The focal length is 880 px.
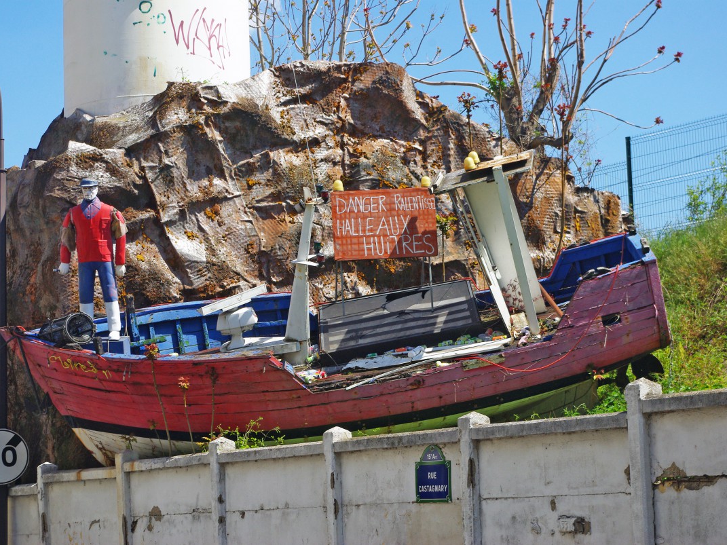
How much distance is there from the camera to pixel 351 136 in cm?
1720

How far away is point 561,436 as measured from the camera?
8.19m

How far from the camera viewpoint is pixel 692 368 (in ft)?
40.6

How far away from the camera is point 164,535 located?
450 inches

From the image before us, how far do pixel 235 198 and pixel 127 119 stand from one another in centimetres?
253

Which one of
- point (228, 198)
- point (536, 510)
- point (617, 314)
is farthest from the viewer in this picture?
point (228, 198)

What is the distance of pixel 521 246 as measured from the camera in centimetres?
1213

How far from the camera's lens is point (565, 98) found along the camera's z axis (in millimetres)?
19214

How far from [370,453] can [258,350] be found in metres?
3.24

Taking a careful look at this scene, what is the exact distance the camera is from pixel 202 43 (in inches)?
703

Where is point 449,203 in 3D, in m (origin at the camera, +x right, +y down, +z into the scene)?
(1.66, -1.32, 17.05)

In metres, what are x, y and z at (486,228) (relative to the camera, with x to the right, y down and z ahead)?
(1.78, -0.64, 12.83)

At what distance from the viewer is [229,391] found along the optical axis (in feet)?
37.5

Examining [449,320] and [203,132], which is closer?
[449,320]

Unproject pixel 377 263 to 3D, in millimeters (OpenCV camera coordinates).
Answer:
(266, -165, 16489)

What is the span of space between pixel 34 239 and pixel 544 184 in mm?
9671

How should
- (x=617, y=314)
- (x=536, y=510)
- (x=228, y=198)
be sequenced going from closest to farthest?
(x=536, y=510), (x=617, y=314), (x=228, y=198)

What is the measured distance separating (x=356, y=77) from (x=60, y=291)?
6.98m

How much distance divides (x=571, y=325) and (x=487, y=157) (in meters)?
7.51

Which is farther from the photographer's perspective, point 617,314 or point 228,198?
point 228,198

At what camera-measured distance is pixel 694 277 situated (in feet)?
50.7

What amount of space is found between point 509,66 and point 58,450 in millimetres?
12460

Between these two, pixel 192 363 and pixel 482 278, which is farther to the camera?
pixel 482 278
